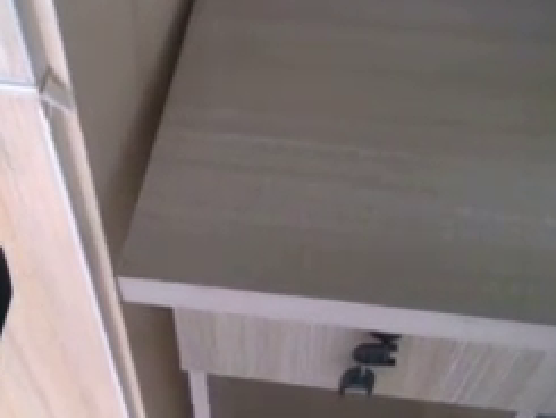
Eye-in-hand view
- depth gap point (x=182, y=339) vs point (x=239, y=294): 8.0 centimetres.
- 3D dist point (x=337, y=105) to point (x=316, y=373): 19.7 centimetres.
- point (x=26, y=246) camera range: 51.9 centimetres.
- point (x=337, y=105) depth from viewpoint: 57.0 centimetres.
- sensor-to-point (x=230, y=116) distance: 55.5 centimetres.
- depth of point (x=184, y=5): 64.5 centimetres.
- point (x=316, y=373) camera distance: 54.7 centimetres.
